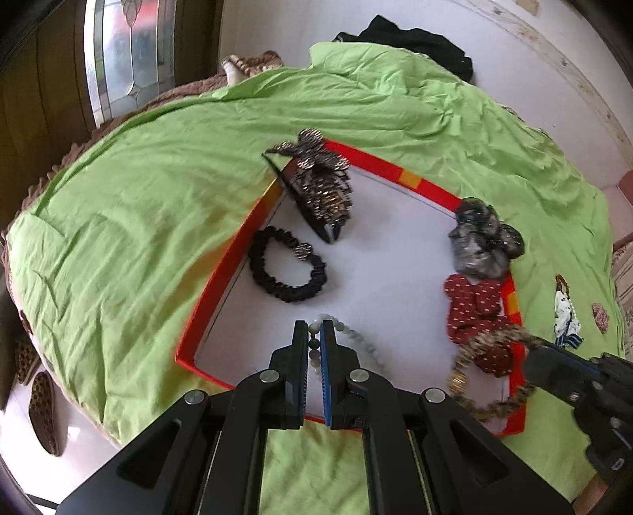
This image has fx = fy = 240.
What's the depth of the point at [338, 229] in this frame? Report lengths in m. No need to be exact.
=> About 0.20 meters
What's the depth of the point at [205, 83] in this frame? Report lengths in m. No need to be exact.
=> About 0.43 meters
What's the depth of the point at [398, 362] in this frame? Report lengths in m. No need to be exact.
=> About 0.15 meters
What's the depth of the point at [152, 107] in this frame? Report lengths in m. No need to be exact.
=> About 0.34 meters
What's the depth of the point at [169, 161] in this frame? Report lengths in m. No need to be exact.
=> About 0.21 meters
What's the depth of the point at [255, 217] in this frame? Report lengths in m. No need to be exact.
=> About 0.17 meters
